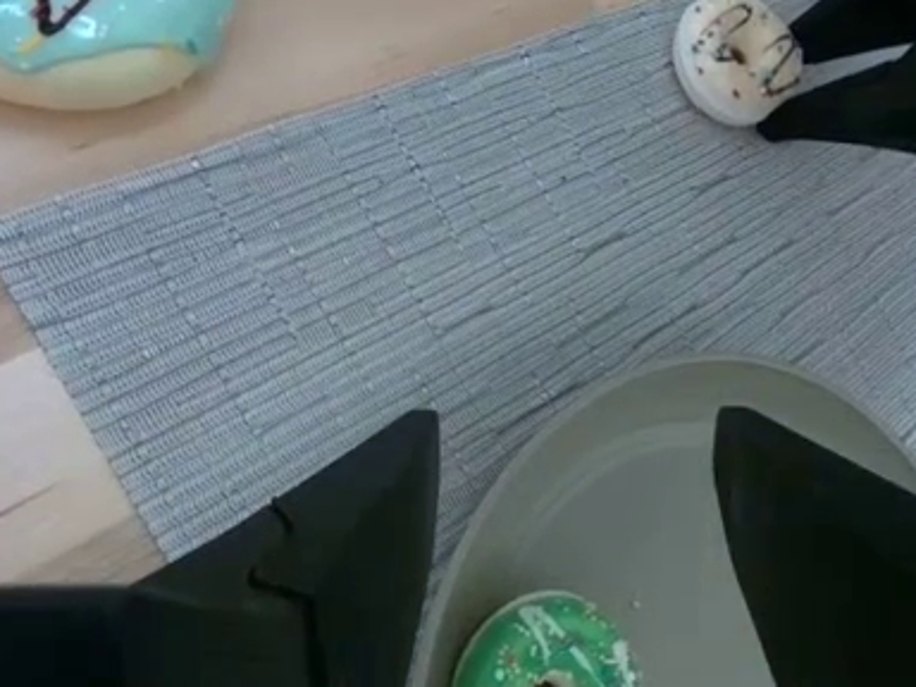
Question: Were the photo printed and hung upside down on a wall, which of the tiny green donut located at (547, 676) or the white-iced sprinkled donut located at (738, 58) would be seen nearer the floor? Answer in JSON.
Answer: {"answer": "the white-iced sprinkled donut"}

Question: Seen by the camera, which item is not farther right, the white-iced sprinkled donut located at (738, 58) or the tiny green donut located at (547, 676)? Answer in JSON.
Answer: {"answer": "the tiny green donut"}

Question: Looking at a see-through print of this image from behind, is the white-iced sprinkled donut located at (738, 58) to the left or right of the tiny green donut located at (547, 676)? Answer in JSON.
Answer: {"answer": "left"}

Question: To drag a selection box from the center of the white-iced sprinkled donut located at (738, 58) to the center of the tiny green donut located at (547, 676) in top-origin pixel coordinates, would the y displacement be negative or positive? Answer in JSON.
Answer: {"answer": "positive"}

